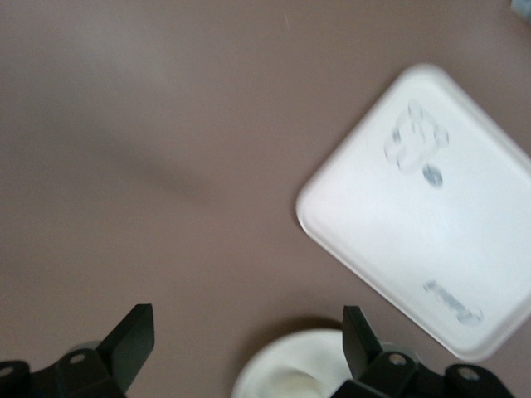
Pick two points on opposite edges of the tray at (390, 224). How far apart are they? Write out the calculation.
Real size ≈ 22.9 cm
Edges: (380, 294), (512, 140)
Size in the image = √((512 - 380)² + (294 - 140)²) = 203 px
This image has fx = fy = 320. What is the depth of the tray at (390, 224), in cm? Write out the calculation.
Depth = focal length × real size / size in the image = 320 × 22.9 / 203 = 36.1 cm
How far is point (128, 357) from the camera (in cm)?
12.5
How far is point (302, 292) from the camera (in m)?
0.375
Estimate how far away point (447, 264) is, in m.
0.374
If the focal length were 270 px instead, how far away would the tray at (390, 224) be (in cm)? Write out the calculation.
Depth = focal length × real size / size in the image = 270 × 22.9 / 203 = 30.5 cm
